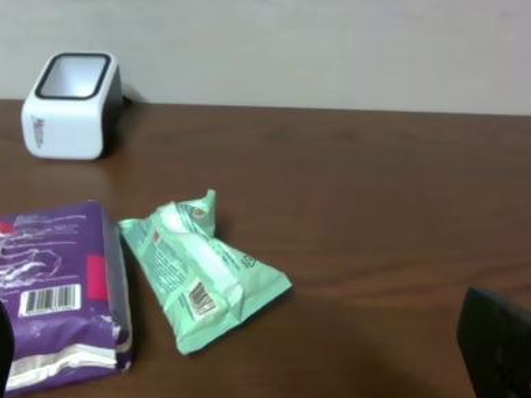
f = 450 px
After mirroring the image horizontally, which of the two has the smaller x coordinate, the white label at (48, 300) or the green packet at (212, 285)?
the green packet

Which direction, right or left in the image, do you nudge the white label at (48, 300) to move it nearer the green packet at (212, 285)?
right

